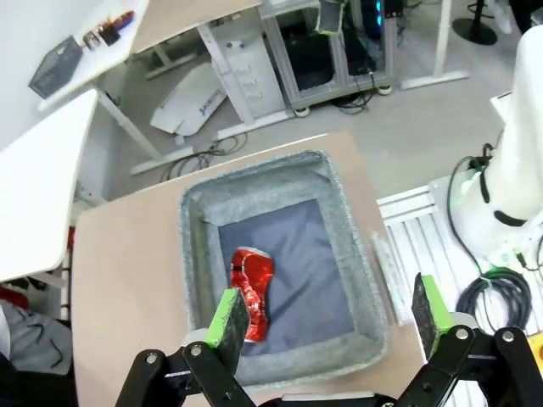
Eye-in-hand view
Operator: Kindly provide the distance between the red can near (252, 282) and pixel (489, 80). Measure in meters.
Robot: 1.921 m
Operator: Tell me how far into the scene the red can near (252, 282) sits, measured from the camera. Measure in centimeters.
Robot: 39.7 cm
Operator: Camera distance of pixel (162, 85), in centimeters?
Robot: 216.4 cm
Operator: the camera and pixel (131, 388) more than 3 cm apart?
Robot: Yes
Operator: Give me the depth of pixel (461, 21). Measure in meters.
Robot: 1.684 m
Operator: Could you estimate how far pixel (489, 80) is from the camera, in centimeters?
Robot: 143.5 cm
